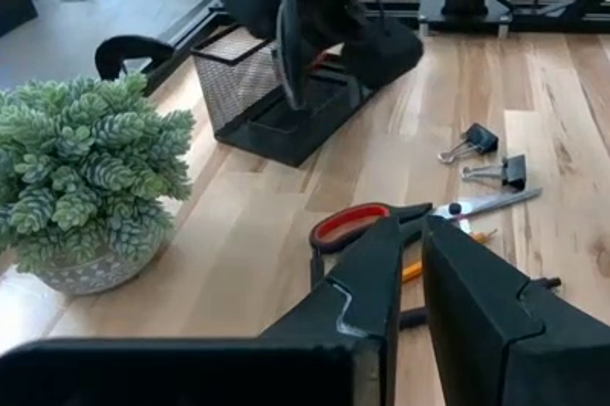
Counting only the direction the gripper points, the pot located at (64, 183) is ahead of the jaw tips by 0.17 m.
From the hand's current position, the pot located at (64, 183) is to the left.
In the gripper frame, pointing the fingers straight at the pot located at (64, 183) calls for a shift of 0.19 m to the left and 0.06 m down.
